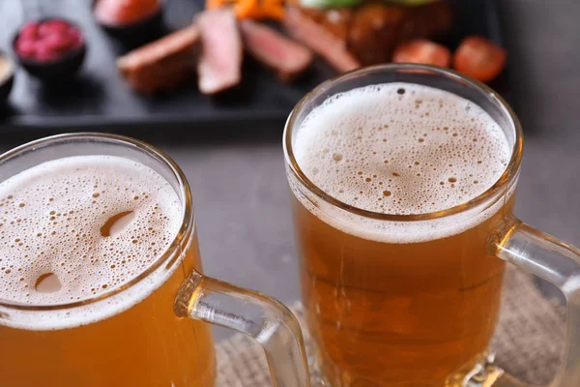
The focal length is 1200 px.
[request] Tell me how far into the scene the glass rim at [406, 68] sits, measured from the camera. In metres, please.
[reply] 0.508 metres
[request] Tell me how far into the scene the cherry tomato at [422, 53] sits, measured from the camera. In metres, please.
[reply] 0.718 metres
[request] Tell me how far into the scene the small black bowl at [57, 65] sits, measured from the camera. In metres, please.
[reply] 0.714 metres
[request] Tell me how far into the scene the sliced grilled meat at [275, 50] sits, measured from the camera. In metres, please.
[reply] 0.724 metres
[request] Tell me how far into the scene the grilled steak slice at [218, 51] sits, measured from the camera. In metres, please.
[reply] 0.730 metres
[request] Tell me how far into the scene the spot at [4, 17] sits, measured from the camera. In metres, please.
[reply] 0.800 metres
